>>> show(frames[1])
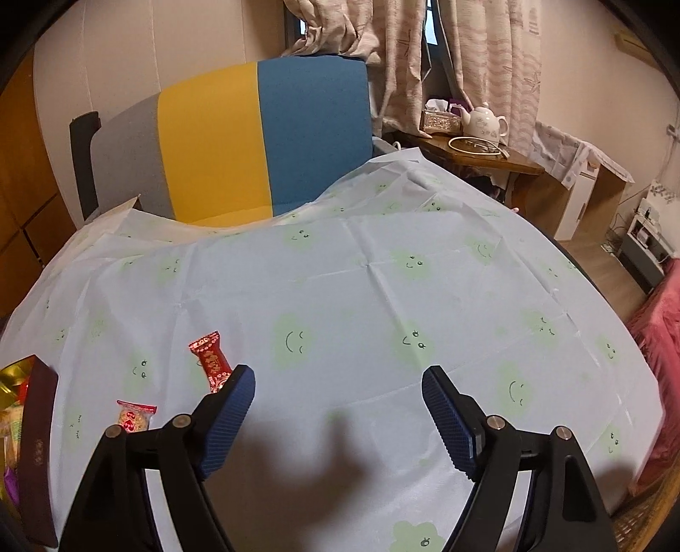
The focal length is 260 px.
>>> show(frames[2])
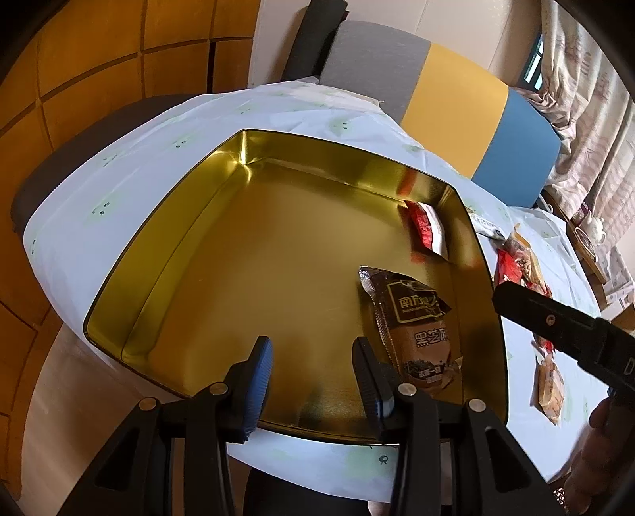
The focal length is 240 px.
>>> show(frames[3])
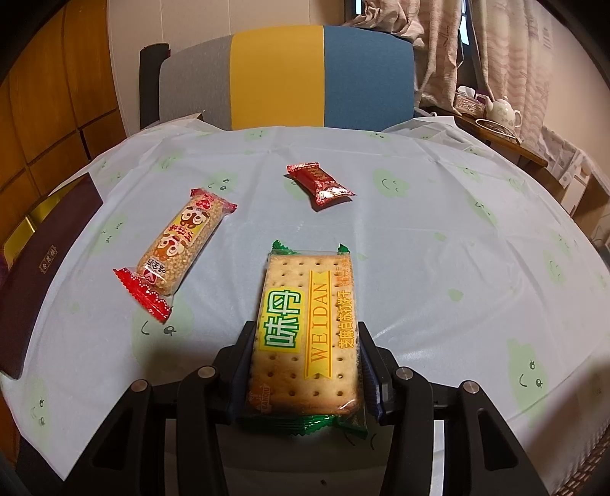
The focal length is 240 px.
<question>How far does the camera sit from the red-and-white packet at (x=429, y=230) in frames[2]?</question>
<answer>23.8 cm.</answer>
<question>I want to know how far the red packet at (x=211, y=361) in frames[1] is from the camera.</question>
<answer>23.1 cm.</answer>
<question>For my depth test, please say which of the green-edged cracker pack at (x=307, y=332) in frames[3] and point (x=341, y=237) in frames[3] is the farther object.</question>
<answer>Point (x=341, y=237) in frames[3].</answer>
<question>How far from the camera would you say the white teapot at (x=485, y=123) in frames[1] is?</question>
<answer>69.1 cm.</answer>
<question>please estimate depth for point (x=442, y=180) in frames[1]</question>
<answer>56.9 cm.</answer>
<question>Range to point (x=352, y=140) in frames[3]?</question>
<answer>33.4 cm.</answer>
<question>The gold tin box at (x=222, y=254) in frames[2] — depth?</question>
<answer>19.9 cm.</answer>
